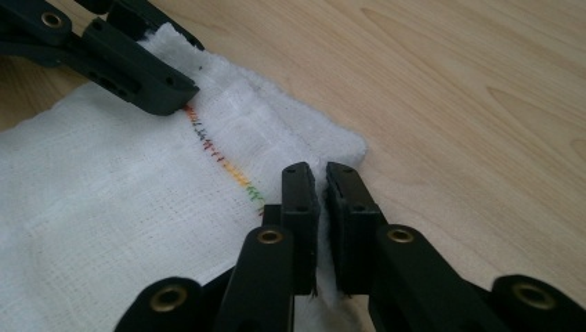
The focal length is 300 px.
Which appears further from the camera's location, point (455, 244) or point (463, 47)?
point (463, 47)

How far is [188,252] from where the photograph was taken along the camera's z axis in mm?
86

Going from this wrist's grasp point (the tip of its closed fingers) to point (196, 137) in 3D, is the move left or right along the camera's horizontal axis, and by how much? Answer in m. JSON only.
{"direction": "left", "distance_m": 0.041}

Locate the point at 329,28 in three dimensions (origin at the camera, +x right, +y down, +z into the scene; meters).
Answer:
(0.019, -0.072, 0.157)

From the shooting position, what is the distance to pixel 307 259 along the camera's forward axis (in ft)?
0.24

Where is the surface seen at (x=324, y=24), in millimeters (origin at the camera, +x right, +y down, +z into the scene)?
(17, -75, 158)

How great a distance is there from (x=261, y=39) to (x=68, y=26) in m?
0.08

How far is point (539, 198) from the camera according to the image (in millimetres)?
116

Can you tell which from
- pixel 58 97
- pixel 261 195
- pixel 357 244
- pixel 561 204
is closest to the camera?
pixel 357 244

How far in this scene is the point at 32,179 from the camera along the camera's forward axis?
0.314 ft

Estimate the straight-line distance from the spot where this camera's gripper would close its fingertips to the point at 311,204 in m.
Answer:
0.04

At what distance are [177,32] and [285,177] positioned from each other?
6.3 cm

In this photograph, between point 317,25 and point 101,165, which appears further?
point 317,25

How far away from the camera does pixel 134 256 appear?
0.09 metres

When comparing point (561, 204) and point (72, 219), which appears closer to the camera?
point (72, 219)

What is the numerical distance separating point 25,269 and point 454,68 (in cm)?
18.0

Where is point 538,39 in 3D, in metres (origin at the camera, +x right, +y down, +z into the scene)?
(0.124, -0.064, 0.151)

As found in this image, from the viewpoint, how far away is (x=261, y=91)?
122 mm

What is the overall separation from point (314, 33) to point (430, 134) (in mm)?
78

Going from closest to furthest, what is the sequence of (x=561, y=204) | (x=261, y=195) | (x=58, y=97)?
(x=261, y=195), (x=561, y=204), (x=58, y=97)

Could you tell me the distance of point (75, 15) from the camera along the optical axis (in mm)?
165

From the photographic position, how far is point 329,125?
11.1cm

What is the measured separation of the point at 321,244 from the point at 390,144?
6.2 centimetres

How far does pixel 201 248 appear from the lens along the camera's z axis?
87mm

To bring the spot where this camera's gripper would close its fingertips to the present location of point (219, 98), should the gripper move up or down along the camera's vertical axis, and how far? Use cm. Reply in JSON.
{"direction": "up", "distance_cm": 3.1}

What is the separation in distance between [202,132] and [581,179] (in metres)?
0.15

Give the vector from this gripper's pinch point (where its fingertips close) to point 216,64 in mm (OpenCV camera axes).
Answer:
(-38, -45, 3)
